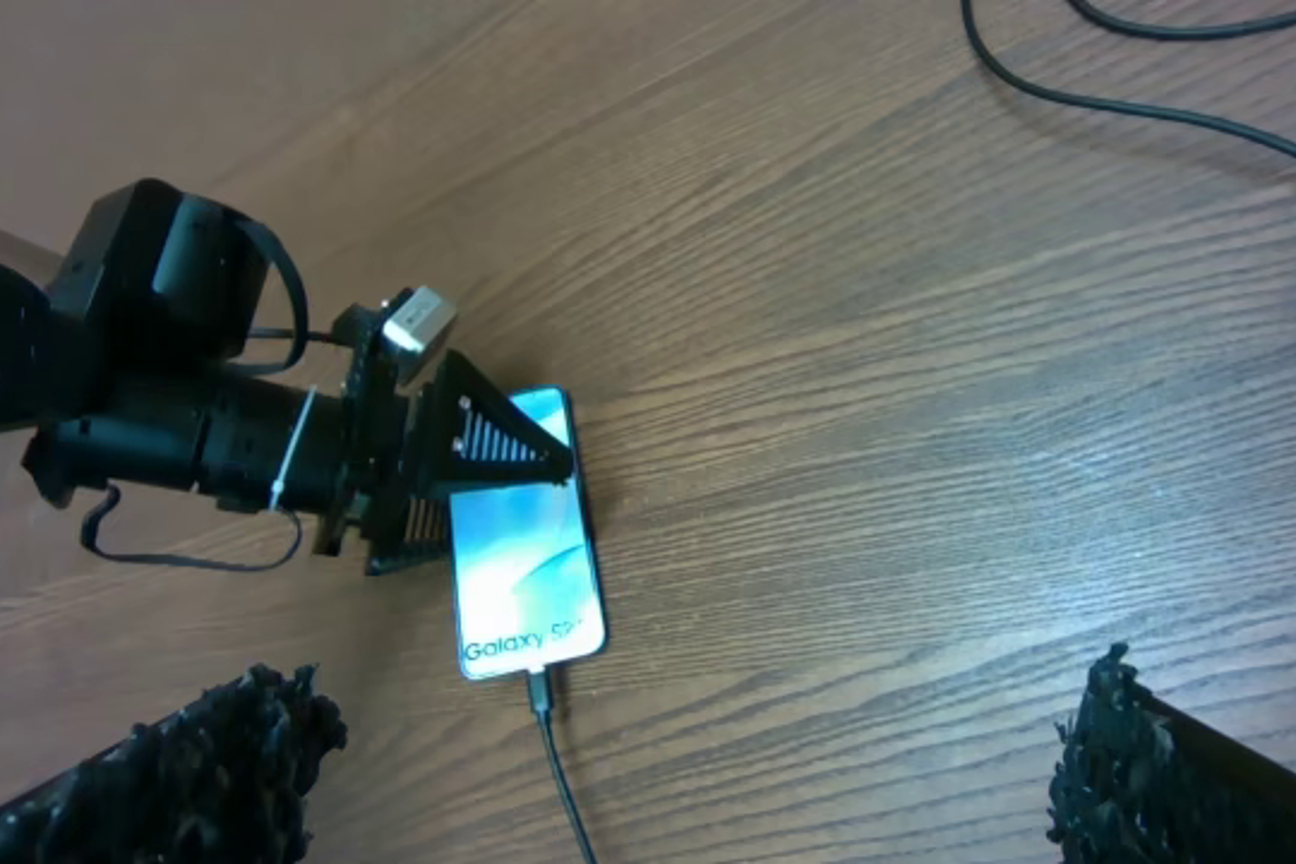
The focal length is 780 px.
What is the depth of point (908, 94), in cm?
41.7
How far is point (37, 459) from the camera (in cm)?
31.3
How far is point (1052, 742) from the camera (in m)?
0.300
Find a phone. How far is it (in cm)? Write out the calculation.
Pixel: (522, 531)
Edge pixels: (450, 541), (588, 522)
Span in the image = √((588 − 450)² + (541 − 522)²) = 139 px
Physical span ≈ 7.9 cm
Distance = focal length × physical span / span in the image = 780 × 7.9 / 139 = 44.3 cm
